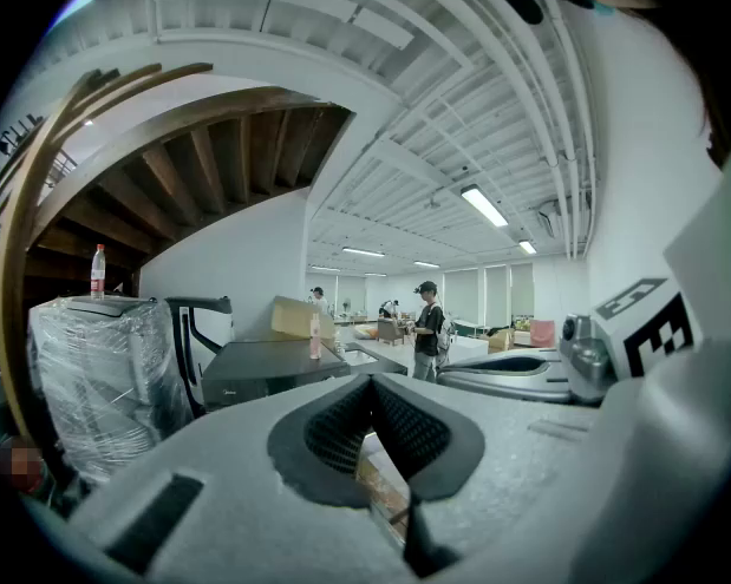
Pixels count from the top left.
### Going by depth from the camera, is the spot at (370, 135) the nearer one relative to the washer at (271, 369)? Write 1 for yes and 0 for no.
0

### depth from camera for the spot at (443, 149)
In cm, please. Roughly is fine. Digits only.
138

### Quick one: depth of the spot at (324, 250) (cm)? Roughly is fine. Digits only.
473

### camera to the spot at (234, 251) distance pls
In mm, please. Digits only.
1603

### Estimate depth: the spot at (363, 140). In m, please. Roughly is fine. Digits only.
1.16

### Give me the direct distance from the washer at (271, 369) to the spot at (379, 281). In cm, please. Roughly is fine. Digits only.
526

